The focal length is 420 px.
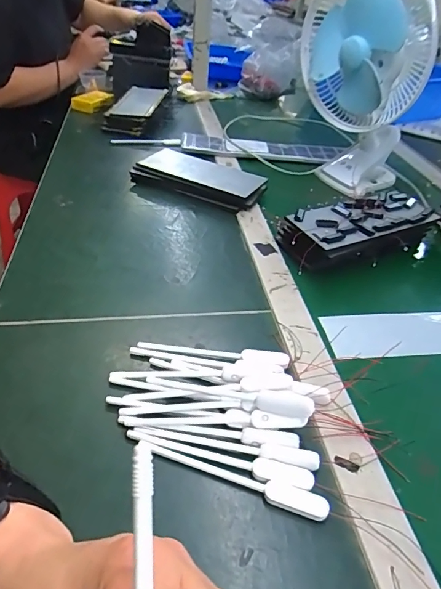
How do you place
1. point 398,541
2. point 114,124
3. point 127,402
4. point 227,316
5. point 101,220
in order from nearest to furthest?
point 398,541, point 127,402, point 227,316, point 101,220, point 114,124

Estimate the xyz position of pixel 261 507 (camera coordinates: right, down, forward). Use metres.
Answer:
(0.029, 0.152, 0.305)

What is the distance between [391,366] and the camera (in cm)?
41.6

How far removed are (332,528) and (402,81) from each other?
59.0 centimetres

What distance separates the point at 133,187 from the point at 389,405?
0.477 m

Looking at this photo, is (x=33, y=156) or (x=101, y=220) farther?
(x=33, y=156)

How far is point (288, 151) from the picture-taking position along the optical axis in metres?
0.799

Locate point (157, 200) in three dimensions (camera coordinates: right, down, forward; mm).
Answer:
(-98, -144, 633)

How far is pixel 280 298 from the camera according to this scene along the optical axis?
481 mm

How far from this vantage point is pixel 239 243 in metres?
0.566

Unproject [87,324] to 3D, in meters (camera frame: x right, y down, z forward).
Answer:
(-0.137, 0.030, 0.424)

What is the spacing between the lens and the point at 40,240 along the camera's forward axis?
53.1 centimetres

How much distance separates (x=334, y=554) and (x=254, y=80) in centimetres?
105.5

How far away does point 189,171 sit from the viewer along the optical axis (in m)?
0.653

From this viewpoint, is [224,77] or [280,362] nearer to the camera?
[280,362]

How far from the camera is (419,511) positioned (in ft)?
1.032

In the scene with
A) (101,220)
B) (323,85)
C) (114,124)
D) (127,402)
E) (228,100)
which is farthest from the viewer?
(228,100)

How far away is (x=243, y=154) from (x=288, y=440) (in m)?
0.578

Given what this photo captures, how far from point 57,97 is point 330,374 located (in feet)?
3.676

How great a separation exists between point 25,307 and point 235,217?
31.7cm

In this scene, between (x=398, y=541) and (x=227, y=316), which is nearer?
(x=398, y=541)

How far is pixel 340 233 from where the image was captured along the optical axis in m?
0.499

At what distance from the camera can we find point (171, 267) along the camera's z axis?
1.669ft
